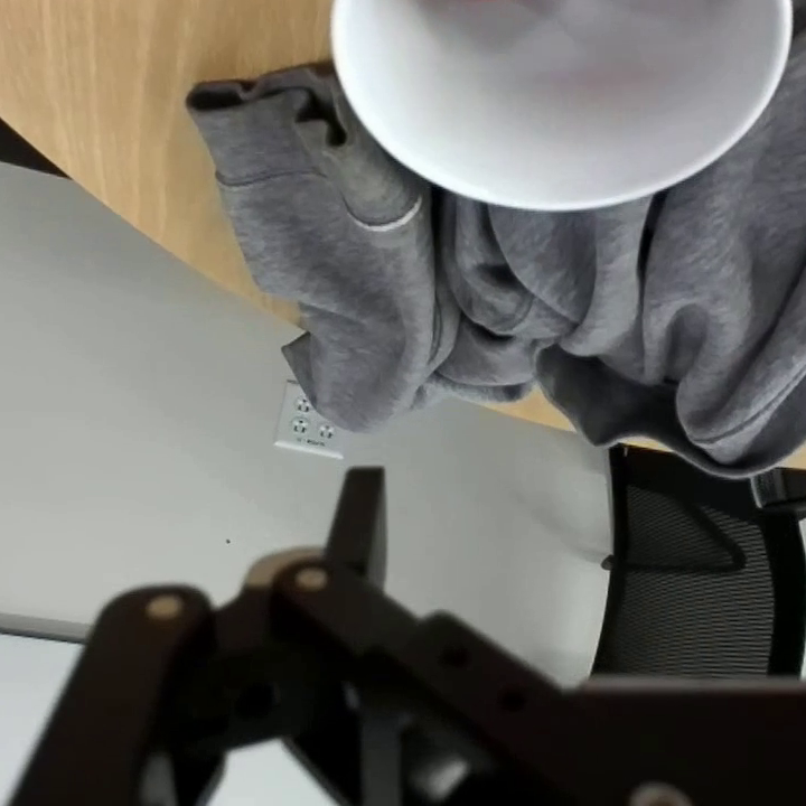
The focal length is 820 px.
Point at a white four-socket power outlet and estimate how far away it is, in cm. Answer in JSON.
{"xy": [321, 443], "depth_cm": 150.3}
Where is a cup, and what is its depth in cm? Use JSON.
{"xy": [555, 104], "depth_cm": 21.7}
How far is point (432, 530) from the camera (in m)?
1.52
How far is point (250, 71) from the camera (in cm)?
30.6
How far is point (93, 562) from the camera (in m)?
1.32
